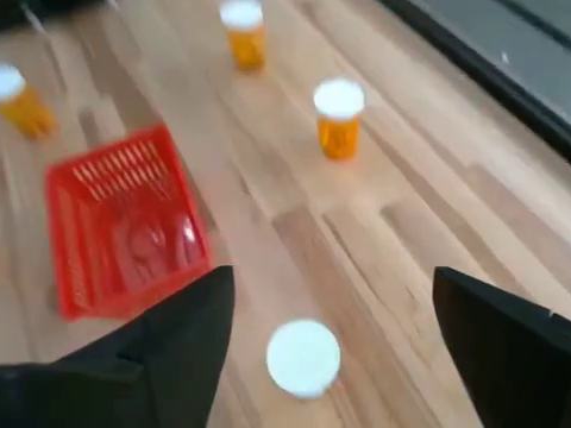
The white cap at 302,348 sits 144 mm from the gripper's fingertips.
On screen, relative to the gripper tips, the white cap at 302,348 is lower.
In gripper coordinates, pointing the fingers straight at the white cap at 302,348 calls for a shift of 11 mm to the left and 105 mm down.
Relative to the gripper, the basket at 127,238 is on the left.
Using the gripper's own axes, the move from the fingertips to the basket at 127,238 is 174 mm to the left, 91 mm down and 231 mm forward.
